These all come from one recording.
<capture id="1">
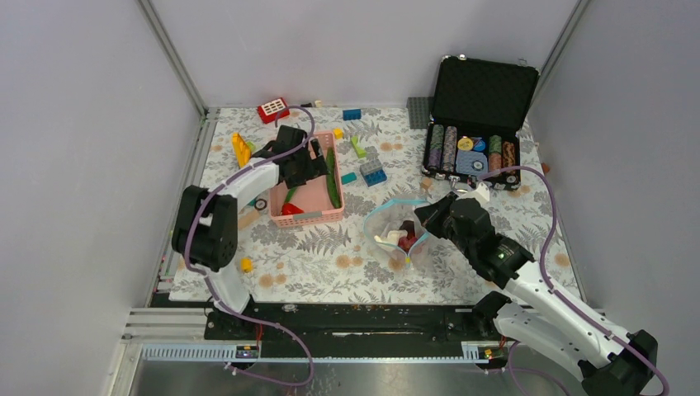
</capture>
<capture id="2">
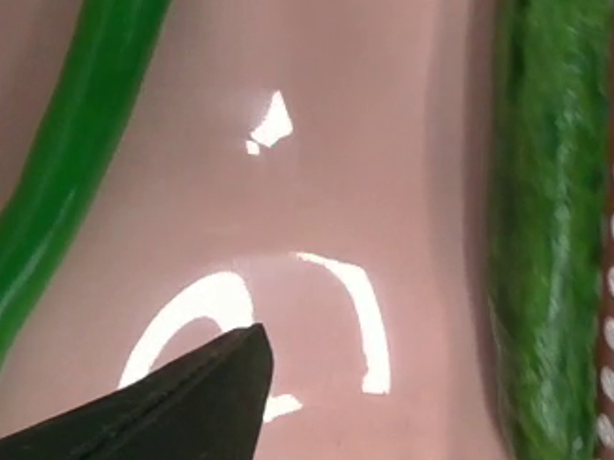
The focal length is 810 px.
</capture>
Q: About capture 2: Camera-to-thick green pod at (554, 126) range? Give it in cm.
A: approx. 18.0 cm
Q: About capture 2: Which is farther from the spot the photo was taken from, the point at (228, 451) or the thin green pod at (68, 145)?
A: the thin green pod at (68, 145)
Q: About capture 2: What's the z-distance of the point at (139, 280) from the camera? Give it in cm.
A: approx. 20.1 cm
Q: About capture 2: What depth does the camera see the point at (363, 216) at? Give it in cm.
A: approx. 20.7 cm
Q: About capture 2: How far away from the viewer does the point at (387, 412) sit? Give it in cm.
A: approx. 22.3 cm
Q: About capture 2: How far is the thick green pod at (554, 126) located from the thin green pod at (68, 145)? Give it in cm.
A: approx. 10.4 cm
